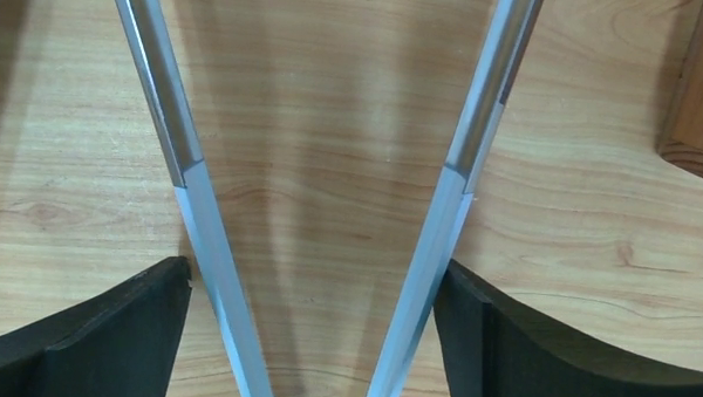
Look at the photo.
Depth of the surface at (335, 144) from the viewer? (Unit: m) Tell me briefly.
The surface at (335, 144) appears at a camera distance of 0.140 m.
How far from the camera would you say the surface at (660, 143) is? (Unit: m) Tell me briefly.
The z-distance from the camera to the surface at (660, 143) is 0.147 m.
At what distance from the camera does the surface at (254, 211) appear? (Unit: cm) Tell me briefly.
Relative to the camera, the surface at (254, 211) sits at a depth of 14.5 cm.
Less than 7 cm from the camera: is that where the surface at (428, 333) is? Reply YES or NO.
NO
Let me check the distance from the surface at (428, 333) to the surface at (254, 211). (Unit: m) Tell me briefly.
As the crow flies, the surface at (428, 333) to the surface at (254, 211) is 0.069 m.
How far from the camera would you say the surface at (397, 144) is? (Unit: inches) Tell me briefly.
The range from the camera to the surface at (397, 144) is 5.6 in.
